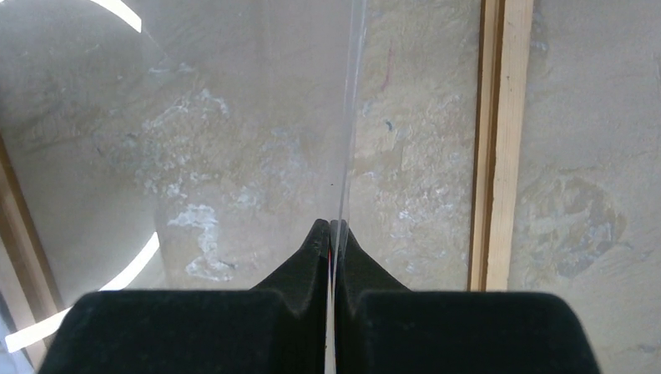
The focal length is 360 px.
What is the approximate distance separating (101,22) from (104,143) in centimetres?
7.0

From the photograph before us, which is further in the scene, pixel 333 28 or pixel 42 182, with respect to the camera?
pixel 42 182

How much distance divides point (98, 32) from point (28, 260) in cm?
16.7

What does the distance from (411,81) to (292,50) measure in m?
0.072

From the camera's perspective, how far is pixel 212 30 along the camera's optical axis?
0.680ft

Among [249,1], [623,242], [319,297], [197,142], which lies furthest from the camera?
[623,242]

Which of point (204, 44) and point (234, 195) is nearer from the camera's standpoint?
point (204, 44)

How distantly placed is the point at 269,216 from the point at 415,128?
0.361ft

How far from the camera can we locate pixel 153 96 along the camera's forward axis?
0.718 feet

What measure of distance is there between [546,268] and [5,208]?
374 millimetres

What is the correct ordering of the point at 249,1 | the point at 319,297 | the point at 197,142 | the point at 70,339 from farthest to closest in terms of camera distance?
1. the point at 197,142
2. the point at 249,1
3. the point at 319,297
4. the point at 70,339

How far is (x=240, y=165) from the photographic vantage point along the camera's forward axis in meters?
0.232

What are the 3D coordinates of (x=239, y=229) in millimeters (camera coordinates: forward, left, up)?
(246, 61, -29)

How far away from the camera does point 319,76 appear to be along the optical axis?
0.215 meters

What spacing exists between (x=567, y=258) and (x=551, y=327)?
0.268 meters

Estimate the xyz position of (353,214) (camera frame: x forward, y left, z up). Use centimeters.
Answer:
(24.2, -1.5, -1.8)

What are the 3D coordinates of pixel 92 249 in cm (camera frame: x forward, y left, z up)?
(25.1, 16.6, -4.3)

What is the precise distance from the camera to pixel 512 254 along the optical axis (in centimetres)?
25.0

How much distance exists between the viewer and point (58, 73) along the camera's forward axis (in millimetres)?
215

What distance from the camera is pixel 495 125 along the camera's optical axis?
0.223 m

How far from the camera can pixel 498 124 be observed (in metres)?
0.223

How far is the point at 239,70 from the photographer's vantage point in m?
0.214

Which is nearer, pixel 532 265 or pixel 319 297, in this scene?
pixel 319 297
